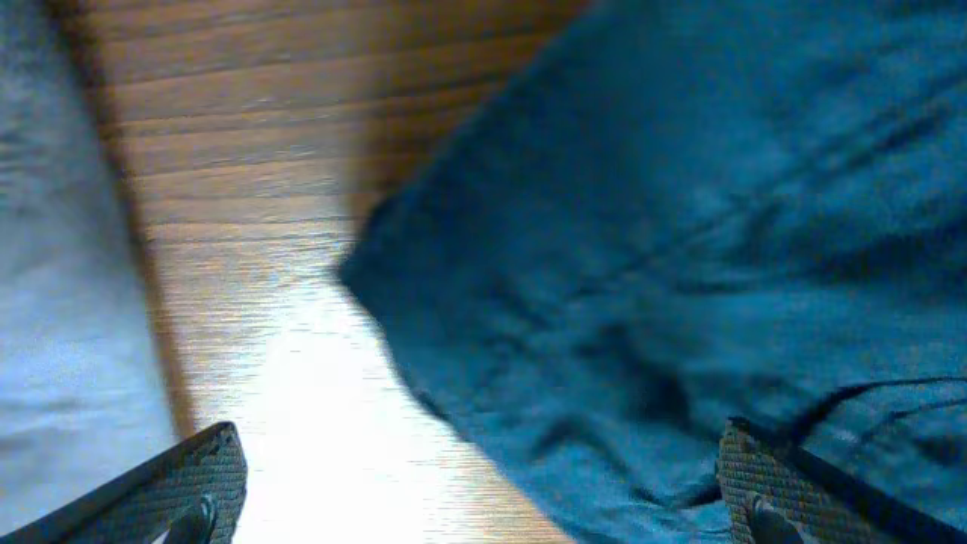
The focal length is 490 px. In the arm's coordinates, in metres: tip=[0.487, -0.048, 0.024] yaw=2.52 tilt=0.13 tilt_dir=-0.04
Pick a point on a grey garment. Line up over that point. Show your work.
Grey garment: pixel (85, 414)
Where the gripper would land: (495, 348)
Gap right in the image ≈ -0.107 m
Gap up in the image ≈ -0.021 m
Image right, in the arm's axes = (cos(yaw), sin(yaw)) = (cos(2.52), sin(2.52)) = (-0.813, 0.582)
Image up, in the arm's axes = (-sin(yaw), cos(yaw)) = (-0.582, -0.813)
Move = gap right × image right + gap up × image up = -0.107 × (-0.813, 0.582) + (-0.021) × (-0.582, -0.813) = (0.099, -0.045) m
New position = tip + move = (0.487, -0.048) + (0.099, -0.045) = (0.586, -0.093) m
Length of the move = √(0.099² + (-0.045)²) = 0.109 m
Lined up already (within 0.02 m)? 0.109 ≥ 0.02, so no
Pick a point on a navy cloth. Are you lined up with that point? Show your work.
Navy cloth: pixel (662, 262)
Where the gripper would land: (495, 348)
Gap right in the image ≈ 0.035 m
Gap up in the image ≈ 0.026 m
Image right, in the arm's axes = (cos(yaw), sin(yaw)) = (cos(2.52), sin(2.52)) = (-0.813, 0.582)
Image up, in the arm's axes = (-sin(yaw), cos(yaw)) = (-0.582, -0.813)
Move = gap right × image right + gap up × image up = 0.035 × (-0.813, 0.582) + 0.026 × (-0.582, -0.813) = (-0.044, -0.001) m
New position = tip + move = (0.487, -0.048) + (-0.044, -0.001) = (0.443, -0.049) m
Length of the move = √((-0.044)² + (-0.001)²) = 0.044 m
Lined up (within 0.02 m)? 0.044 ≥ 0.02, so no
